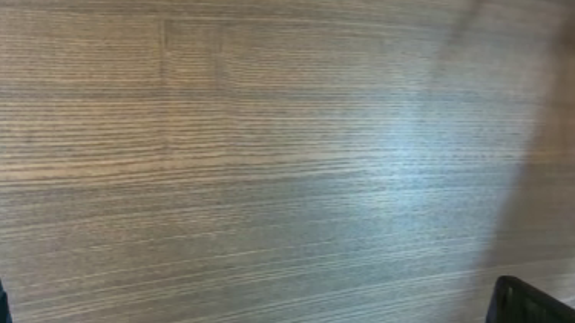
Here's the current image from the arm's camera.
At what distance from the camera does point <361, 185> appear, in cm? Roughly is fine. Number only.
36
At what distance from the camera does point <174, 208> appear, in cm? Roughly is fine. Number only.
30
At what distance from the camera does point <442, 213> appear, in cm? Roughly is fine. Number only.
39
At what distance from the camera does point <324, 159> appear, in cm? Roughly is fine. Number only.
35
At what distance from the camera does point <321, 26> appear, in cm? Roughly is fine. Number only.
35
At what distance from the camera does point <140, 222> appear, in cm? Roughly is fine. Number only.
29
